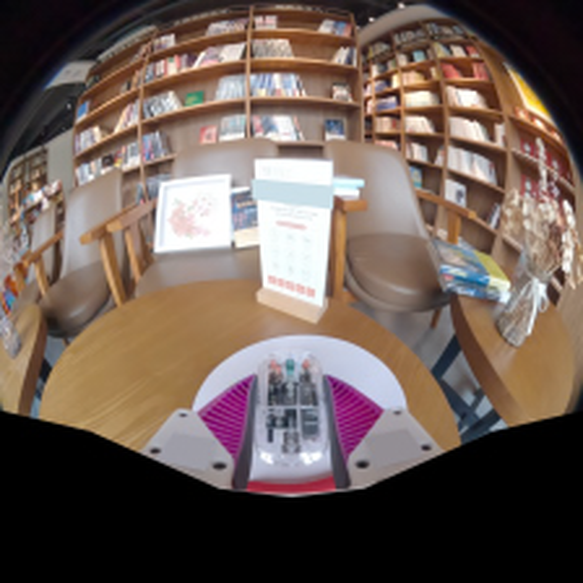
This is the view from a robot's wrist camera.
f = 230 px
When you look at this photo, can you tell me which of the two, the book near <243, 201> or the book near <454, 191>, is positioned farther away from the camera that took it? book near <454, 191>
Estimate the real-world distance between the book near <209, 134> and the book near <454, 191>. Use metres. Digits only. 2.346
